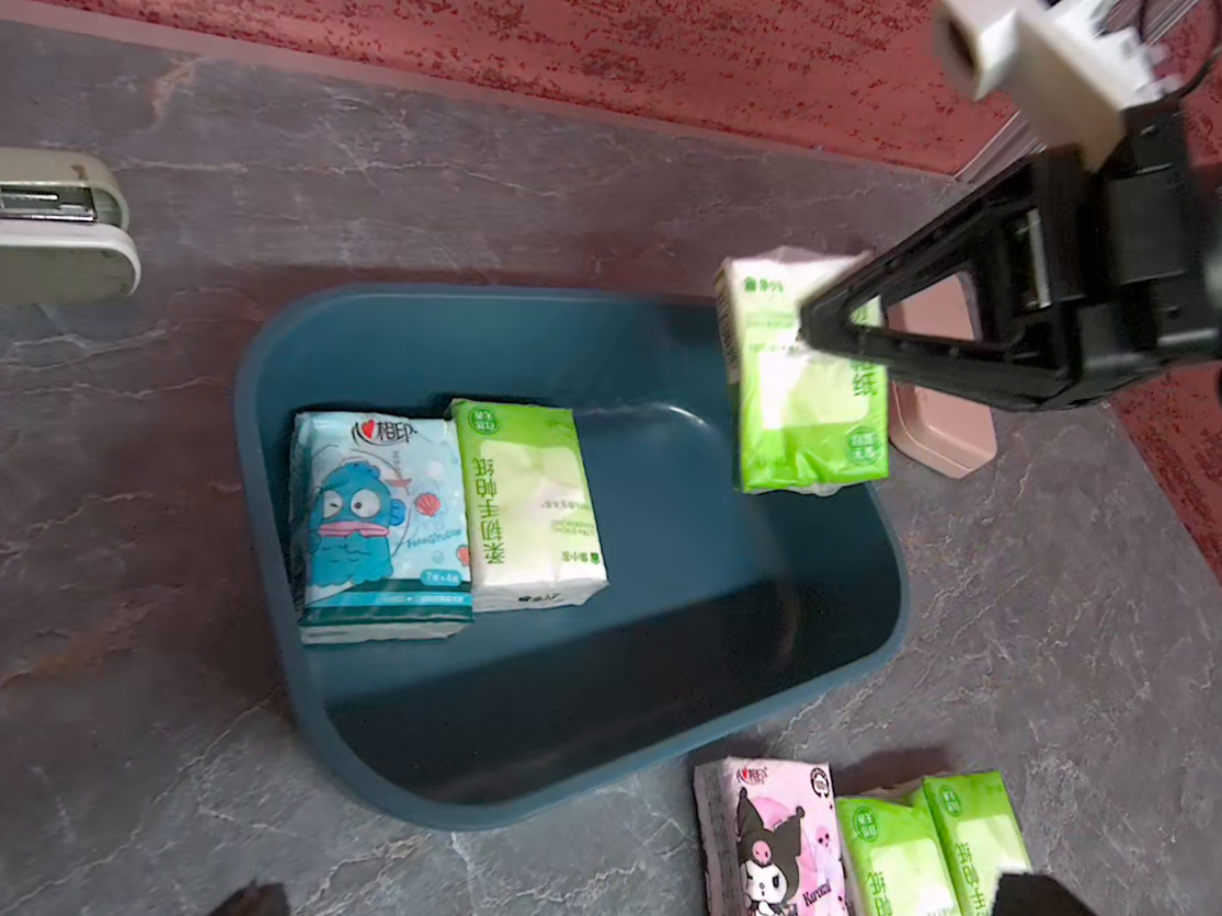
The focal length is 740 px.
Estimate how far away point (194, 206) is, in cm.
29.8
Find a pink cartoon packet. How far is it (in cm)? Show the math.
Location: (765, 802)
Edges: (707, 885), (842, 864)
Apparent size = sqrt((842 - 707)^2 + (885 - 864)^2) = 137 px
Physical size: about 5.1 cm
Distance from the camera = focal length * physical size / apparent size = 740 * 5.1 / 137 = 27.5 cm
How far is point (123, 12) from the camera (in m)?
0.347
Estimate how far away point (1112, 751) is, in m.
0.442
